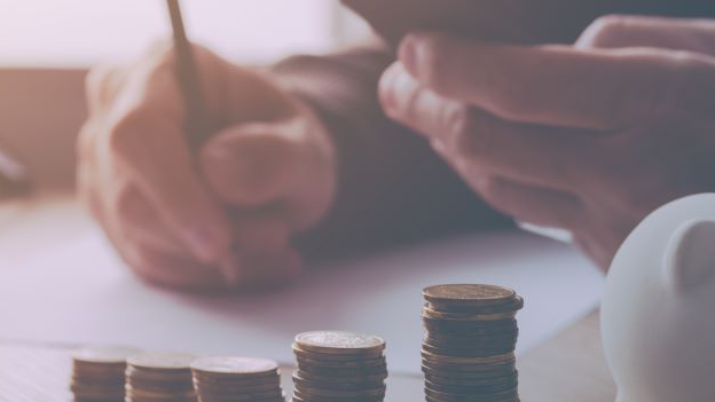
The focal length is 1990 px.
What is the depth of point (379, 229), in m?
0.857
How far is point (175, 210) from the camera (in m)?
0.756
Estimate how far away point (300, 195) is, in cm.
79.6
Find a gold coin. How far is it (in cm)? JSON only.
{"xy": [466, 297], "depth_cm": 52.6}
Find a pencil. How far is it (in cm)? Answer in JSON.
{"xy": [173, 0], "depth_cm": 73.2}
